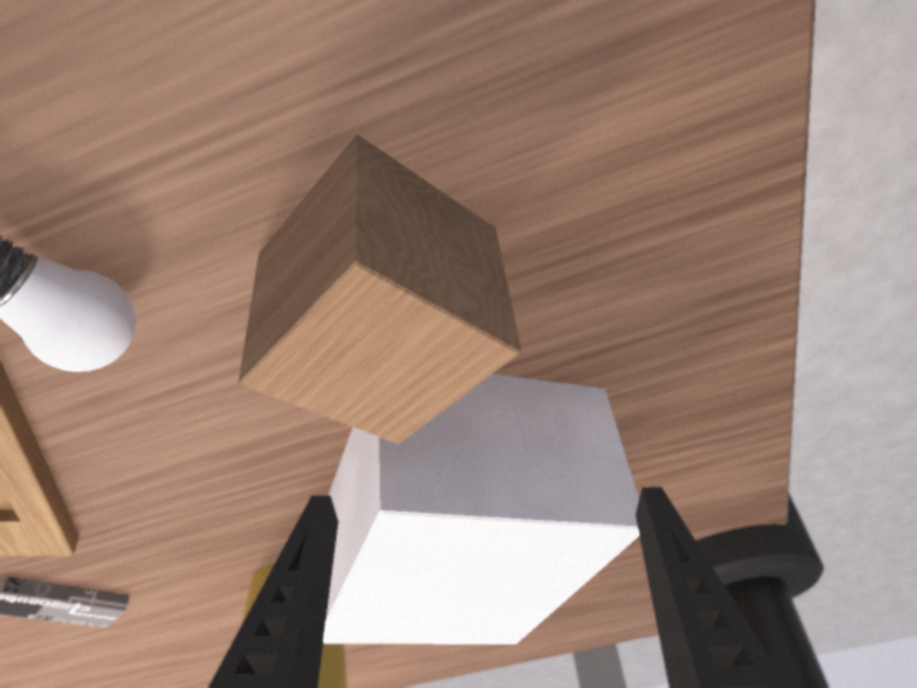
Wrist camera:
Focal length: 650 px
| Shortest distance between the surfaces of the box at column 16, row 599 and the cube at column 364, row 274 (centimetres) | 25 |
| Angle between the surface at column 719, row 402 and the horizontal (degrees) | 0 |
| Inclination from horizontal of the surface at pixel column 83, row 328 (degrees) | 43 |
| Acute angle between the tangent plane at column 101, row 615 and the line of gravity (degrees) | 89 |
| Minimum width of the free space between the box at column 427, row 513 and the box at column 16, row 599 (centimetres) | 13 |
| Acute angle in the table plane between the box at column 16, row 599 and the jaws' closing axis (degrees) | 42 |
